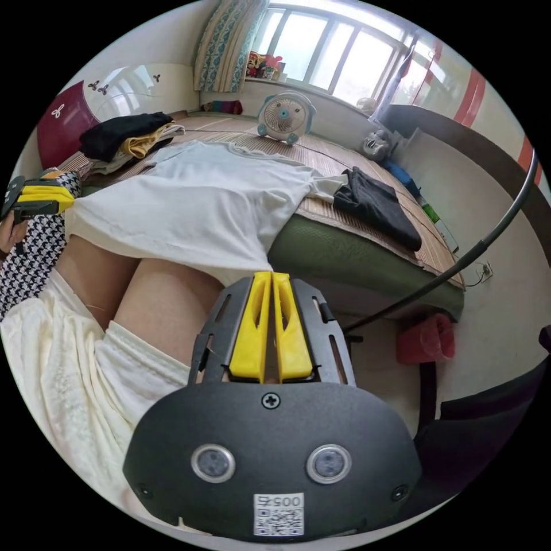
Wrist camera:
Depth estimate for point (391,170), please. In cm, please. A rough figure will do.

113 cm

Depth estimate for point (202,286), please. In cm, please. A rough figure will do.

19 cm

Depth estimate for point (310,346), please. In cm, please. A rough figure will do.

7 cm

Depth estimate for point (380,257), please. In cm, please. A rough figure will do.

40 cm

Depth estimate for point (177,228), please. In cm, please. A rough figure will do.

19 cm

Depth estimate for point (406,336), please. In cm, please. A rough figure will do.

76 cm

